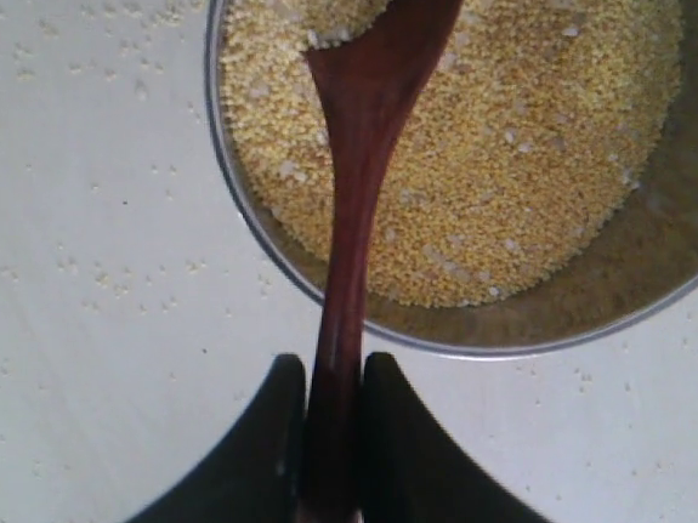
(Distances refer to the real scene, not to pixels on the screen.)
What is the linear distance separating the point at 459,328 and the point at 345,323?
7.2 cm

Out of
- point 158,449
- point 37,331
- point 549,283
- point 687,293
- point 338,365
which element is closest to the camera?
point 338,365

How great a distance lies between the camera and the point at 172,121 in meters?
0.200

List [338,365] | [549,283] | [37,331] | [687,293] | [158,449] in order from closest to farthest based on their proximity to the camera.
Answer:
1. [338,365]
2. [687,293]
3. [549,283]
4. [37,331]
5. [158,449]

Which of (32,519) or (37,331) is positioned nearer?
(37,331)

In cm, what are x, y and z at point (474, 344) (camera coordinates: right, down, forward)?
(3.4, 2.2, 16.3)

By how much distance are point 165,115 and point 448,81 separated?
98mm

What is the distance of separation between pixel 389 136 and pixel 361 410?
0.051 m

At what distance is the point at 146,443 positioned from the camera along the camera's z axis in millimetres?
252

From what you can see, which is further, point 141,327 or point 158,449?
point 158,449

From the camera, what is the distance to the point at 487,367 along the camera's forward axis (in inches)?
9.45

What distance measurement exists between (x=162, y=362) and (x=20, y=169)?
88 mm

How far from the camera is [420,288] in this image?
17.2 cm

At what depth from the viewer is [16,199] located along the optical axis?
0.210 metres

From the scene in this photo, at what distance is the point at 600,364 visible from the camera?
0.790 feet

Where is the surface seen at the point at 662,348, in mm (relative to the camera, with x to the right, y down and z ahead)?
(121, 34, 238)

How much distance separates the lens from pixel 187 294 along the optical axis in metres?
0.225

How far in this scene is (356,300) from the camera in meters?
0.106

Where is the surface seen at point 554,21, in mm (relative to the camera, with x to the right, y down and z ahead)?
(53, -62, 155)

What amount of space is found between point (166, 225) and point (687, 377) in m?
0.210

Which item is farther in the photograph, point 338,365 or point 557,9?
point 557,9

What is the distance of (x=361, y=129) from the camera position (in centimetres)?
11.3

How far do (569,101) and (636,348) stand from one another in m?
0.121
